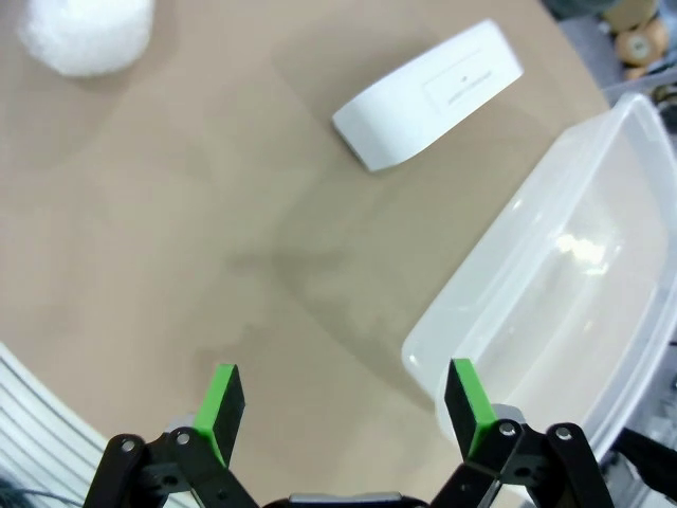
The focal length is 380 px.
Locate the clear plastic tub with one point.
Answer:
[571, 274]

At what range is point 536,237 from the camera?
8.42 inches

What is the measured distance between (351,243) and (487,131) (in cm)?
15.8

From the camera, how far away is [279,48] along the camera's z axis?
252 millimetres

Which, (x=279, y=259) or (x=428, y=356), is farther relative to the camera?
(x=279, y=259)

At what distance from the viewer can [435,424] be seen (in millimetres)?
312

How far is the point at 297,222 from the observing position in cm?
26.6

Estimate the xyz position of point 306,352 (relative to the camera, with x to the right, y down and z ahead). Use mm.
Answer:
(-23, 66, 274)

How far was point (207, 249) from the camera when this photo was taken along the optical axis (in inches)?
9.81

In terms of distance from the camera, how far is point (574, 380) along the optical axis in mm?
354

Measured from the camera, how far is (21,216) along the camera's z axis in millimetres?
207

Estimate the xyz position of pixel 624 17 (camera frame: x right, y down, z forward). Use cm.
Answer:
(152.7, -130.5, 133.5)

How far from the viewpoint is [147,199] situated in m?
0.235

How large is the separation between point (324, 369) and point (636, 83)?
161.3cm

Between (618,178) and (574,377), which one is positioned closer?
(618,178)

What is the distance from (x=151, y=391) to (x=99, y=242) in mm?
109

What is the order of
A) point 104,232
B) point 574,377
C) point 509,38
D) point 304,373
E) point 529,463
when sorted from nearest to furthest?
point 529,463, point 104,232, point 304,373, point 509,38, point 574,377

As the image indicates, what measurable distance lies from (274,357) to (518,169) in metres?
0.263
